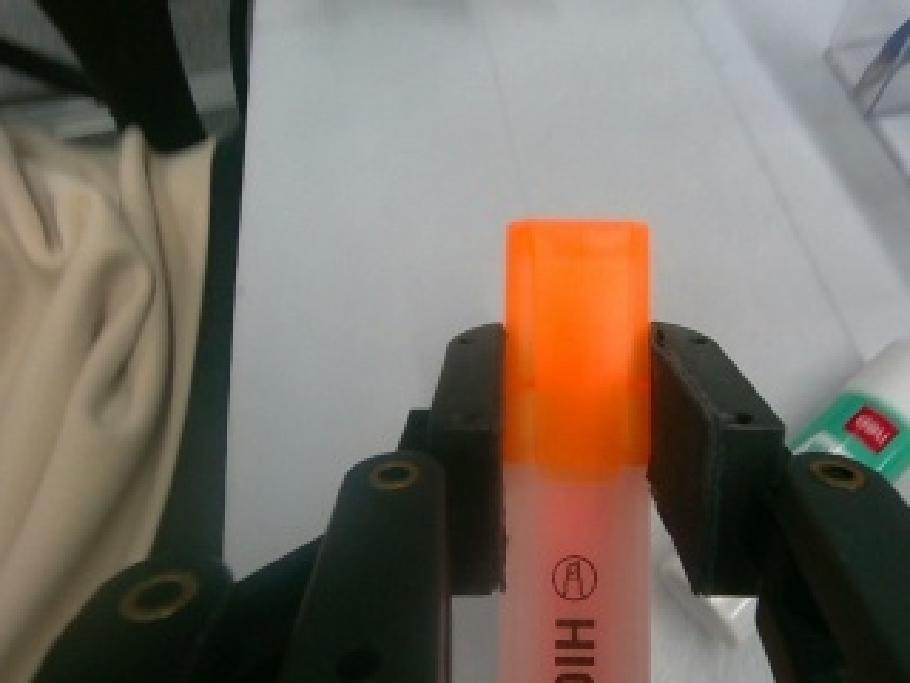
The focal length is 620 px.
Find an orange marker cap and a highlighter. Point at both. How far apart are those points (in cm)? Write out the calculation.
Orange marker cap: at (575, 260), depth ≈ 9.5 cm
Highlighter: at (575, 402), depth ≈ 9.5 cm
Gap in the image plane ≈ 2.2 cm
Depth gap = 9.5 - 9.5 = 0.0 cm
Straight-line distance = √(gap in the image plane² + depth gap²) = √(2.2² + 0.0²) = 2.2 cm
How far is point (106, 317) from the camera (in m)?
0.285
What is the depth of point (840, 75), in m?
0.250
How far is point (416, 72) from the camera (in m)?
0.267
